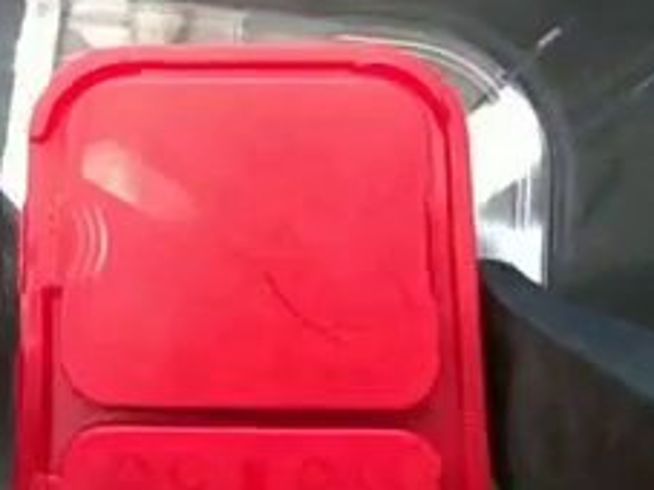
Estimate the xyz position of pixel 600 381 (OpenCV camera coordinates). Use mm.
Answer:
(22, 11, 86)

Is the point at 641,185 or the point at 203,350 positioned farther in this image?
the point at 641,185

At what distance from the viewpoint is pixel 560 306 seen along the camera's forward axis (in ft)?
0.330

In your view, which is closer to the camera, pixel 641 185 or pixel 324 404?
pixel 324 404

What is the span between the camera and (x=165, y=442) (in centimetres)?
9.4

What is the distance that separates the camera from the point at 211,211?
0.098m

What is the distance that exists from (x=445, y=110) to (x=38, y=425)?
0.054 metres

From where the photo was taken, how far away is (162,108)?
9.9 centimetres

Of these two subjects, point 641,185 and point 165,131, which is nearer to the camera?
point 165,131

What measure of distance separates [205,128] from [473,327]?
0.034 meters

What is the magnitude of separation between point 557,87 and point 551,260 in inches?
1.39

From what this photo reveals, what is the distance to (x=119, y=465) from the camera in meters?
0.093

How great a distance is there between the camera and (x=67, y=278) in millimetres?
95

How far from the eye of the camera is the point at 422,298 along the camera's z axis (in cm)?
9.8

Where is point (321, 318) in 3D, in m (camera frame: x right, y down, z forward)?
(-0.001, 0.007, 0.097)

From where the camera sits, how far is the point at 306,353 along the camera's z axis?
0.096m

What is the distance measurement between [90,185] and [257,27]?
10.4 centimetres
